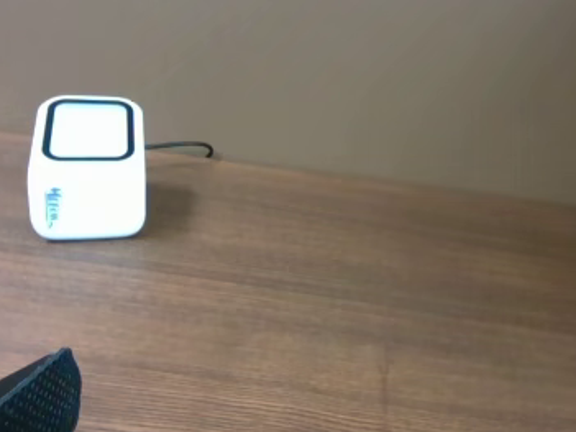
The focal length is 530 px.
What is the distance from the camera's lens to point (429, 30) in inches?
21.80

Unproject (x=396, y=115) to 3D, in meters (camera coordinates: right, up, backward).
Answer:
(0.126, 0.116, -0.603)

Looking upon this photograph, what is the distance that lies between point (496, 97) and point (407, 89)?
0.336 feet

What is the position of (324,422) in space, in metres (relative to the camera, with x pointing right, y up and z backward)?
(0.022, -0.122, -0.322)

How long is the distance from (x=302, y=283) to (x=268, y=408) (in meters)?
0.131

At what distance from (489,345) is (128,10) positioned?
0.486m

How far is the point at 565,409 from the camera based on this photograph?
0.343 m

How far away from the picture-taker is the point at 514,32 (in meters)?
0.545

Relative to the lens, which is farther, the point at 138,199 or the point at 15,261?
the point at 138,199

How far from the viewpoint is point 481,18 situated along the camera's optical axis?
1.781 ft

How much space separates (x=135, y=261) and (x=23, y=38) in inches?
12.67

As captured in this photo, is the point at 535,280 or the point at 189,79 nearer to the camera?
the point at 535,280

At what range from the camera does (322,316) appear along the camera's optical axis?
407 mm

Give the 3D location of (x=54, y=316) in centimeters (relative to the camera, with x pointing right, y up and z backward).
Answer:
(-15.8, -6.8, -38.3)

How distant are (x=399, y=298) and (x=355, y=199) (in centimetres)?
17.3

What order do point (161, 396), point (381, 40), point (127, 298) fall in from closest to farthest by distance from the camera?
point (161, 396) < point (127, 298) < point (381, 40)

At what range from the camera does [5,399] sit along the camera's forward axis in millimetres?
80

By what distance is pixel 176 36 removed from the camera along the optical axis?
58.2 centimetres

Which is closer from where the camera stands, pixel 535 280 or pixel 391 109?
pixel 535 280

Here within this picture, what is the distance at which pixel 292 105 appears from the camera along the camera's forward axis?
1.996ft

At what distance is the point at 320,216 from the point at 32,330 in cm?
27.9

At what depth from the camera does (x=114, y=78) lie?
0.611 metres

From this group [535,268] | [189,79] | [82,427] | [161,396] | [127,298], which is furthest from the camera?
[189,79]
